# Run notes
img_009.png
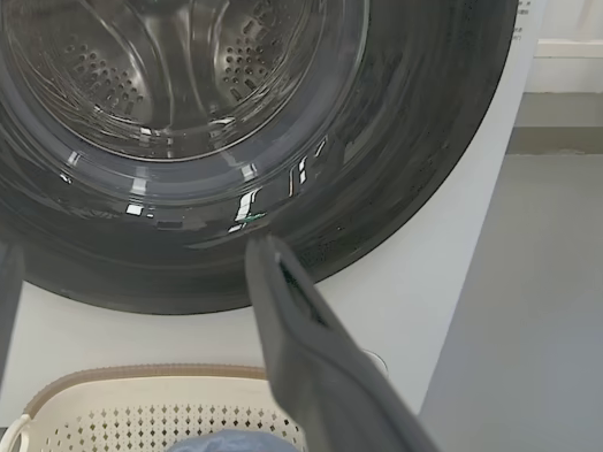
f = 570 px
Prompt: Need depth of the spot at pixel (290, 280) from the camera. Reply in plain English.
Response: It's about 0.10 m away.

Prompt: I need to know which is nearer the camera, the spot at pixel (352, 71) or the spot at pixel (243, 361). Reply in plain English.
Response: The spot at pixel (352, 71), I think.

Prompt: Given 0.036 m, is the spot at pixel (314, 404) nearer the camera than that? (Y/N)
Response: N

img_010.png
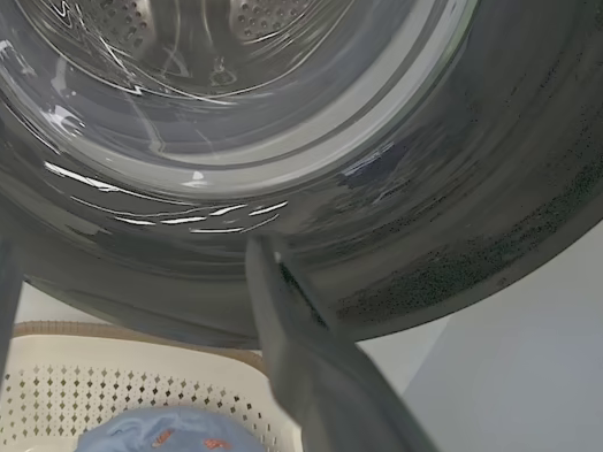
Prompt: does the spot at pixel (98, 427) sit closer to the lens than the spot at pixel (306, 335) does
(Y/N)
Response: N

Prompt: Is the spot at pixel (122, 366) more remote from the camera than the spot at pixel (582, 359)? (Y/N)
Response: N

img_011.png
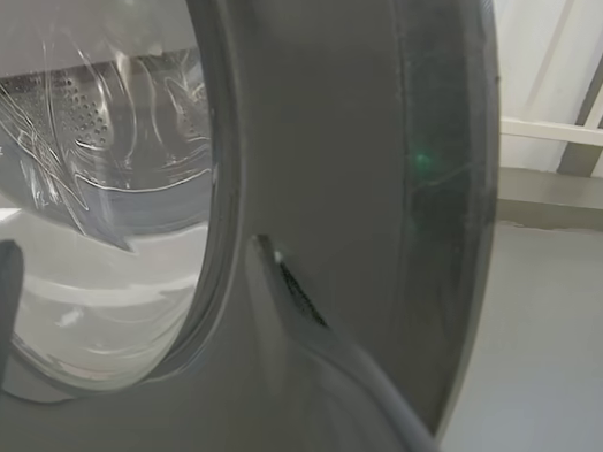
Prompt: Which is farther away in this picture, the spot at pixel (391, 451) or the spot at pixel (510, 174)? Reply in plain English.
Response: The spot at pixel (510, 174) is further away.

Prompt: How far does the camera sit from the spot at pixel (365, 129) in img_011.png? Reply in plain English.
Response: The depth is 0.13 m.

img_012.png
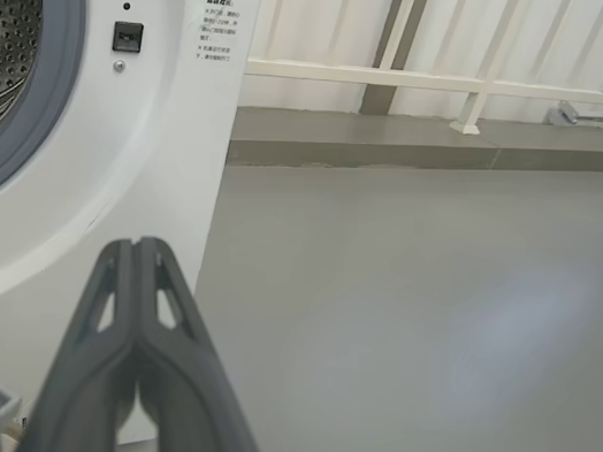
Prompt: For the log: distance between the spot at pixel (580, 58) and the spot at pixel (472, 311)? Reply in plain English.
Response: 1.24 m

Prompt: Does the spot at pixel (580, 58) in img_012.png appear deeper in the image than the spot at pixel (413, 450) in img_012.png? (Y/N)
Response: Y

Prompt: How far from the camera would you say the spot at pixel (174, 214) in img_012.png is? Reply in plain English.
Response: 0.47 m.

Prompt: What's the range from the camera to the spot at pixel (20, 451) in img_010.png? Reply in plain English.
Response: Its depth is about 0.51 m.

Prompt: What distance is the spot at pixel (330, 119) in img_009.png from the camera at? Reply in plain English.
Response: Somewhere near 0.48 m.

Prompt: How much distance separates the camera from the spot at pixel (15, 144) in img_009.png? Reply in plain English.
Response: The depth is 0.42 m.

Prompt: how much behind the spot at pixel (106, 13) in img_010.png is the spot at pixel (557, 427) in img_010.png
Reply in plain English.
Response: It's 0.38 m deeper.

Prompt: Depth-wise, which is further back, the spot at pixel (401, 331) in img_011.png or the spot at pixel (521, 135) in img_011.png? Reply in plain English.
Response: The spot at pixel (521, 135) in img_011.png is further away.

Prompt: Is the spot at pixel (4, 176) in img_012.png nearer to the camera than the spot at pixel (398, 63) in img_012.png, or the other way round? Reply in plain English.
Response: The spot at pixel (4, 176) in img_012.png is in front.

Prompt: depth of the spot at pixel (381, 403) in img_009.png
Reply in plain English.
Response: Estimated at 0.08 m.

